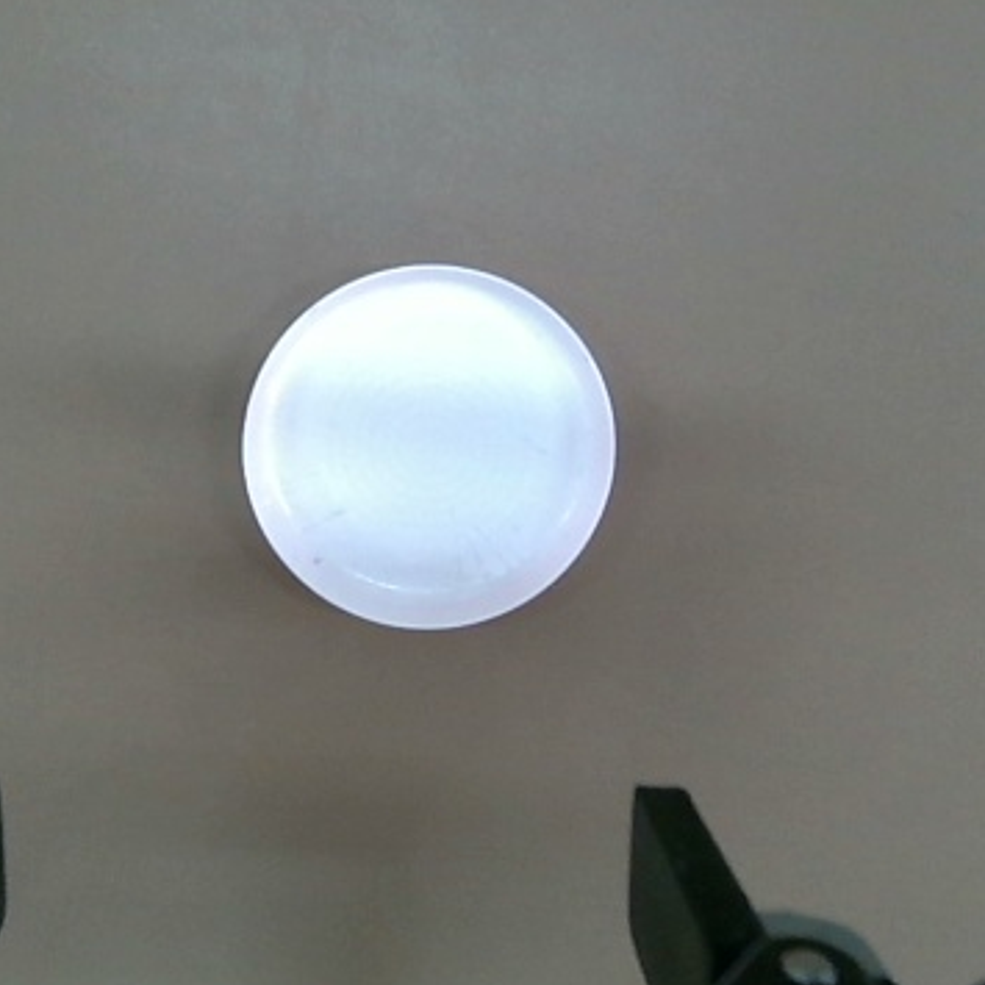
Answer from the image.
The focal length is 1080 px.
how far away is the white plate located at <431, 414> from the camera in this shot
In metres, please. Leave out the unit.
=> 0.542
Gripper vs the white plate located at <431, 414> in the camera picture: move up or move down to point straight at it?
=> up
What's the sideways correction so the jaws line up with the white plate located at <431, 414> (metres)?
=> right: 0.031
